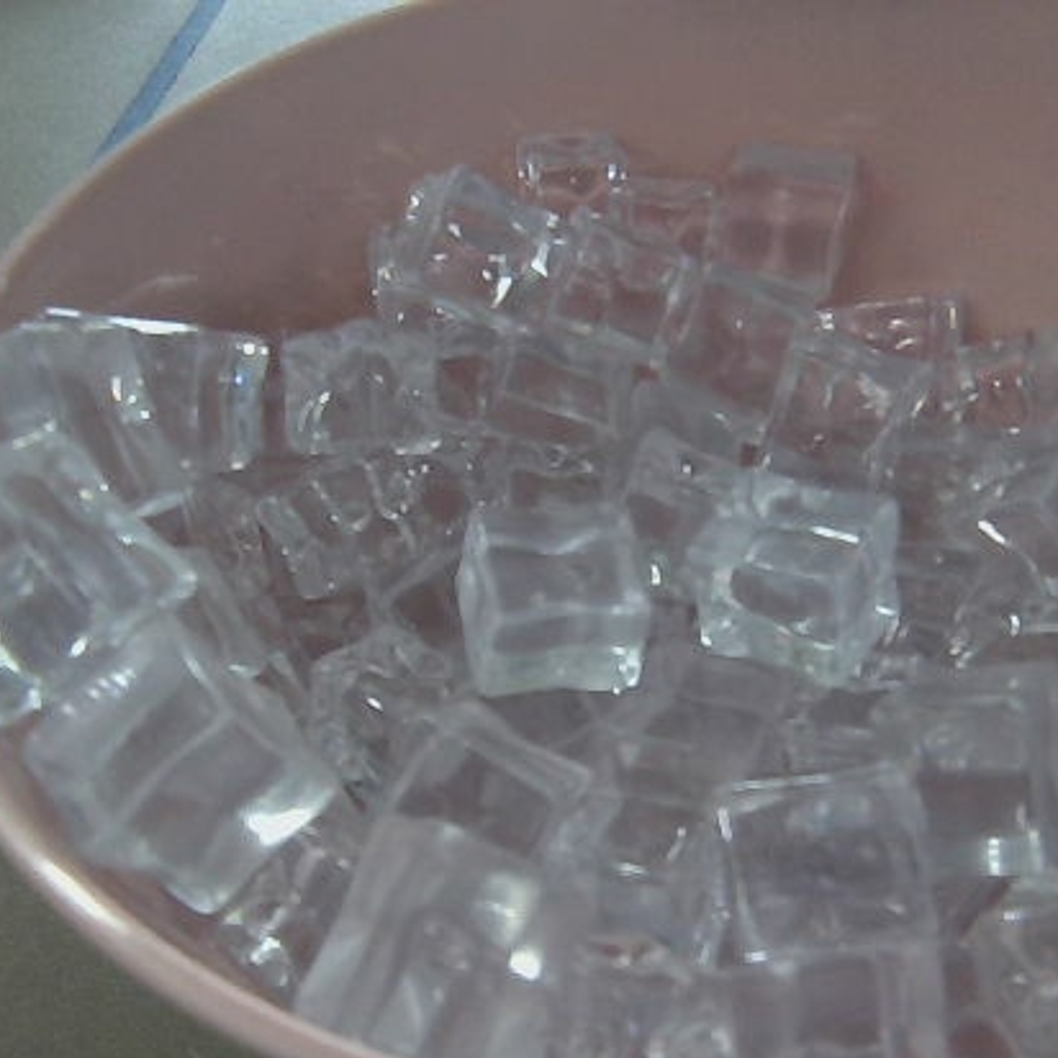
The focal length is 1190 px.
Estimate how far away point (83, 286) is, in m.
0.176
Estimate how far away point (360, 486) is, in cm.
18.3
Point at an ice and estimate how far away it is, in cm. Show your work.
Position in the image: (550, 579)
Opposite edges: (460, 600), (648, 600)
Size in pixels = 648 - 460 = 188 px
Actual size ~ 2.7 cm
Depth = focal length * actual size / size in pixels = 1190 * 2.7 / 188 = 17.1 cm
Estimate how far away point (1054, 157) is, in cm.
20.5
